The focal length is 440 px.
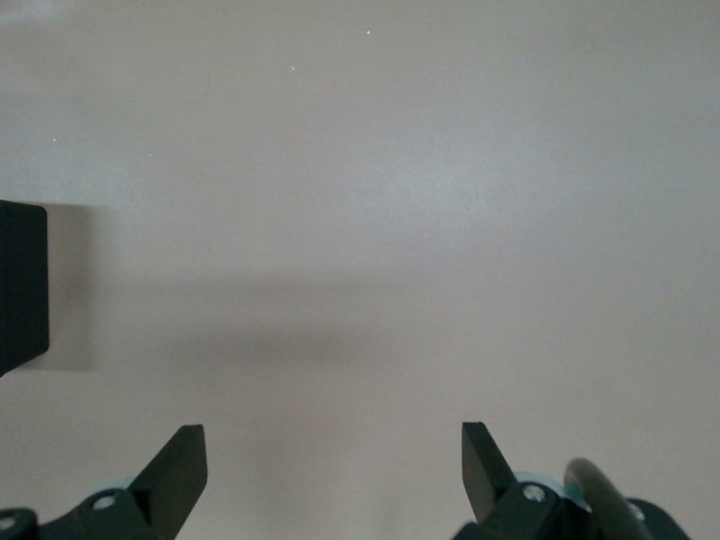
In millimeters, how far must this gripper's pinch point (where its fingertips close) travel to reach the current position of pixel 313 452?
553

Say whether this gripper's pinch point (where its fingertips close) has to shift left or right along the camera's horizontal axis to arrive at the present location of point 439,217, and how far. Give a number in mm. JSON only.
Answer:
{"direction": "right", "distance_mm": 120}

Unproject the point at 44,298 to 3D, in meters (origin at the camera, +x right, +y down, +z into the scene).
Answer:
(-0.477, 0.040, 0.645)

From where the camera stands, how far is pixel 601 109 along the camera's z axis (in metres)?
0.600

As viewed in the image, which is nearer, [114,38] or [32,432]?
[114,38]

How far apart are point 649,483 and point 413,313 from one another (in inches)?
17.47

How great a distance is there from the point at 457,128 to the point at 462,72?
0.252ft

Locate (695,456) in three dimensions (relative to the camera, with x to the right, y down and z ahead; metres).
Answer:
(0.498, 0.276, 0.646)

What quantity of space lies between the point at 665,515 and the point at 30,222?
2.464 ft

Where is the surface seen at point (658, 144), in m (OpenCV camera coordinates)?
(0.413, -0.178, 0.602)

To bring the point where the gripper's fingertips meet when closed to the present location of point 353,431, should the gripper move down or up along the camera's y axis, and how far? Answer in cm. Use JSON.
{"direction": "down", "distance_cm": 18.3}

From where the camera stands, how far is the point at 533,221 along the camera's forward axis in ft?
2.033

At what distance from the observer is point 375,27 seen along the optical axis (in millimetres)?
601

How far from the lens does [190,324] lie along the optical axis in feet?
2.150

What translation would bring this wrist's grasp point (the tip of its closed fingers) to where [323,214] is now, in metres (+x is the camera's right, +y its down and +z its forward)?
(-0.046, -0.143, 0.466)

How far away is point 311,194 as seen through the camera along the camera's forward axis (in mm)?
628

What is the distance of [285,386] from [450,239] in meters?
0.330

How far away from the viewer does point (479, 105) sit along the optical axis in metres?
0.606

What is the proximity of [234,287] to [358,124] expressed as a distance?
0.298 metres

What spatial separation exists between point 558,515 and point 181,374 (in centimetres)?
66.0

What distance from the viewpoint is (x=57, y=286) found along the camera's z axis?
657 mm

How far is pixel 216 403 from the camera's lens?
666 mm

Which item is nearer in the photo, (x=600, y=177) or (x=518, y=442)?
(x=600, y=177)

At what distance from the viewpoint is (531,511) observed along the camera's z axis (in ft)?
0.320

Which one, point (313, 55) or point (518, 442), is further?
point (518, 442)
